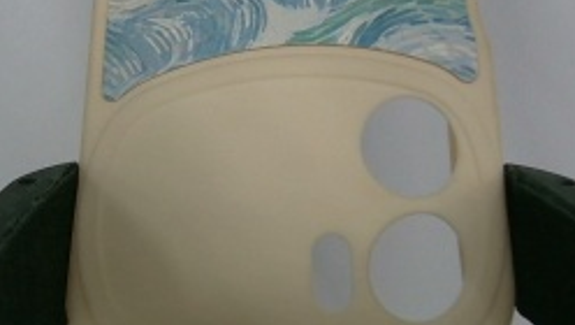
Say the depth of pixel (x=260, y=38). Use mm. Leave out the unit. 86
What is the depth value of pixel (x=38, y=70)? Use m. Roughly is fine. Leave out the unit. 0.19
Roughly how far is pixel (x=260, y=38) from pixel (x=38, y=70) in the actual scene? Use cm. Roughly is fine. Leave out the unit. 14
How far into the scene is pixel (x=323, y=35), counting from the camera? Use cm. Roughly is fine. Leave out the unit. 9
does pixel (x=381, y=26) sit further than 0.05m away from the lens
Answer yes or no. yes
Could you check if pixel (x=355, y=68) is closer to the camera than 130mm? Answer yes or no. yes
